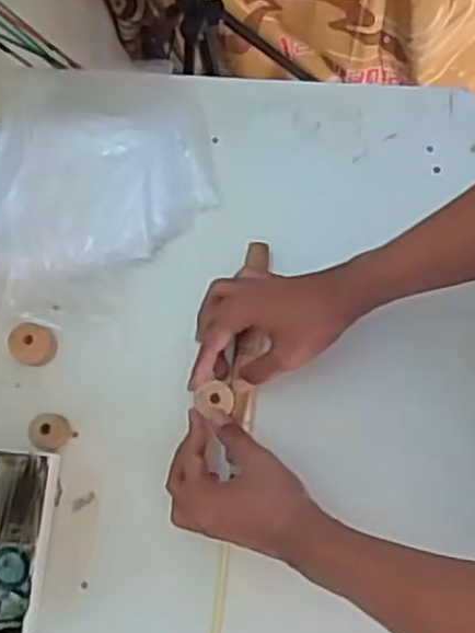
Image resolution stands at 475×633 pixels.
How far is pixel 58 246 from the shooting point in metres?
0.657

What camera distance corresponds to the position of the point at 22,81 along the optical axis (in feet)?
2.349

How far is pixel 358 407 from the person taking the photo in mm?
640

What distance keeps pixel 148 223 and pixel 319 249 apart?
5.71 inches

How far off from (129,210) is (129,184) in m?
0.022

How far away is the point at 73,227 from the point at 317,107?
0.760 ft

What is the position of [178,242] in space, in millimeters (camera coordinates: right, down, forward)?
(-48, -62, 679)

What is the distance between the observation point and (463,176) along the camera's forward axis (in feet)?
2.227

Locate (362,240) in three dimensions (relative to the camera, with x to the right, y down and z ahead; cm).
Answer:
(10.8, -6.5, 68.6)

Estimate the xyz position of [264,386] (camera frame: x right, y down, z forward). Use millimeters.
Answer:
(22, 55, 638)

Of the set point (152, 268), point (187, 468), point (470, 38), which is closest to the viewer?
point (187, 468)

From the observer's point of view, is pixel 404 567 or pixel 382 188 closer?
pixel 404 567

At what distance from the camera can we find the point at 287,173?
691 millimetres

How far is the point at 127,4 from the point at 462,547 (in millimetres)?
919

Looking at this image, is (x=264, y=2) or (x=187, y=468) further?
(x=264, y=2)

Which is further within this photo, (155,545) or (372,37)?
(372,37)

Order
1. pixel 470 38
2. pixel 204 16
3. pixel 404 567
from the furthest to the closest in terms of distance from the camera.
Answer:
1. pixel 470 38
2. pixel 204 16
3. pixel 404 567

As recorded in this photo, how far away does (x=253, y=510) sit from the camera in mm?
571

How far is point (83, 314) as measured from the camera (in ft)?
2.201

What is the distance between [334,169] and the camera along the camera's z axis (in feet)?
2.254

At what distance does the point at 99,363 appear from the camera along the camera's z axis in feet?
2.203

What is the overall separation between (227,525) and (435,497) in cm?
16.6

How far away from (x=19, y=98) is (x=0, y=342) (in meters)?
0.208
